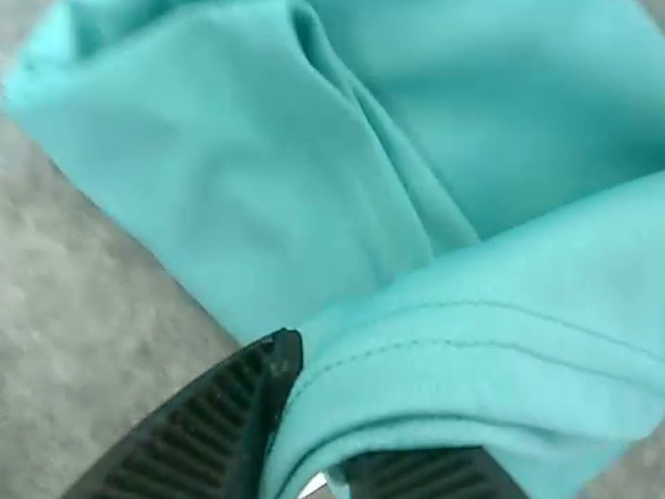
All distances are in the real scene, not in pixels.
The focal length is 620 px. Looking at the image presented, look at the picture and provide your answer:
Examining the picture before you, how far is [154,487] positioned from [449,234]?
9.5 cm

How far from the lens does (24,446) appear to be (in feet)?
0.654

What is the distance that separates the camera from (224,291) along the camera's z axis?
0.158m

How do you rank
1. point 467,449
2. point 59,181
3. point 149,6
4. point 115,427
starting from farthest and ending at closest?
point 115,427 > point 59,181 > point 149,6 > point 467,449

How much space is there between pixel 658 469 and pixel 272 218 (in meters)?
0.151

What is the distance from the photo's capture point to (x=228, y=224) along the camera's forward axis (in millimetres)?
149

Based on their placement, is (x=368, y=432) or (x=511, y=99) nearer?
(x=368, y=432)

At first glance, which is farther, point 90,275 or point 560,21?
point 90,275

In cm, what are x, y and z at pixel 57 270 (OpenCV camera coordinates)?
(-7.8, 0.6, 18.0)

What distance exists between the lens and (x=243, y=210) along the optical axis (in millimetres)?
148

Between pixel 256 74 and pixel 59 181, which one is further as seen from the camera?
pixel 59 181

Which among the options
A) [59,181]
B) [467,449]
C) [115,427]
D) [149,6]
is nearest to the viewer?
[467,449]

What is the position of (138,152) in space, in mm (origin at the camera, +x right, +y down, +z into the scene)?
(-44, -22, 142)

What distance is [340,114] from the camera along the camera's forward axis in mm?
140

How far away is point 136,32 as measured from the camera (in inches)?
5.36

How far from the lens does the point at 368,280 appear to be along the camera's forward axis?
0.498 ft

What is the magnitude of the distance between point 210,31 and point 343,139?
36 mm

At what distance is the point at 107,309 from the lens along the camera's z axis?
0.184m

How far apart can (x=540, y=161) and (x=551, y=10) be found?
0.118 ft

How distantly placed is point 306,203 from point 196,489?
7.7cm

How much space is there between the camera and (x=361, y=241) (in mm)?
150

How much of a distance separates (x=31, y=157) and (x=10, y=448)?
0.093 metres

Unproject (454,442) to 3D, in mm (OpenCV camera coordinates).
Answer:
(17, 28, 89)
